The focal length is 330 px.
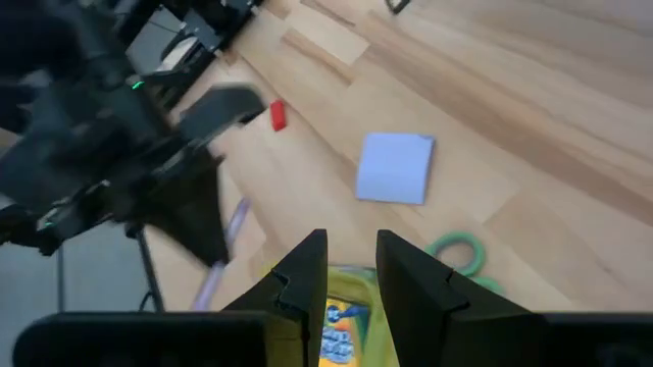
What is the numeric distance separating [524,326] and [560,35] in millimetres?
384

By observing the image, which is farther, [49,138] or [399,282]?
[49,138]

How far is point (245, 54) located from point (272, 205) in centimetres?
32.6

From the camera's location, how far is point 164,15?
94.2cm

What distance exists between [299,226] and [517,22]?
327mm

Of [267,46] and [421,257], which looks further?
[267,46]

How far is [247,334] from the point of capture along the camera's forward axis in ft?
0.116

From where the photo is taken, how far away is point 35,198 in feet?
0.574

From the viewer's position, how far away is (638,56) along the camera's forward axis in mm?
279

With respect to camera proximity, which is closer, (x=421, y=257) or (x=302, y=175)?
(x=421, y=257)

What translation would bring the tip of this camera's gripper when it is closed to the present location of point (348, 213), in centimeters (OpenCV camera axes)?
(1.6, 1.1, 26.1)

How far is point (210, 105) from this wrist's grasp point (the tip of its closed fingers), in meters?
0.124

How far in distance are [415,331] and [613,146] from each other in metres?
0.293

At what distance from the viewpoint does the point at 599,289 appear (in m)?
0.238

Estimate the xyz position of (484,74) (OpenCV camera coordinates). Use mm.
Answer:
(168, -117, 346)

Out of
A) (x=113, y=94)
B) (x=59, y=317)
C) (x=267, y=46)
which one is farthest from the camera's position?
(x=267, y=46)

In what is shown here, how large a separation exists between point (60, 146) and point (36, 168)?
0.019 meters

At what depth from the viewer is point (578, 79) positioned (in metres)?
0.297

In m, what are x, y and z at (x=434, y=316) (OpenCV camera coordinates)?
(0.022, 0.026, 0.065)

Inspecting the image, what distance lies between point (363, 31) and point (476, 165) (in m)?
0.265

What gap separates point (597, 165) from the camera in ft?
0.872

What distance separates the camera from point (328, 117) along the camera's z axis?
0.440 metres

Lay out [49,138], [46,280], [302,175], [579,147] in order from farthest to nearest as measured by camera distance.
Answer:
1. [46,280]
2. [302,175]
3. [579,147]
4. [49,138]

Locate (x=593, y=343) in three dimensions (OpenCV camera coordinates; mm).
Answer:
(30, 17, 36)

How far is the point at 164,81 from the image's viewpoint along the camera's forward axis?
2.069ft

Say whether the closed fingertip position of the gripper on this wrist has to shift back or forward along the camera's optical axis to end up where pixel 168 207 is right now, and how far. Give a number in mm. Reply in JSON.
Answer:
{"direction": "forward", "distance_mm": 112}

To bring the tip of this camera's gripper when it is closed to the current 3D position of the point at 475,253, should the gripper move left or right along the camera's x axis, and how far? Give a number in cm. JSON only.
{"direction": "right", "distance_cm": 12.1}
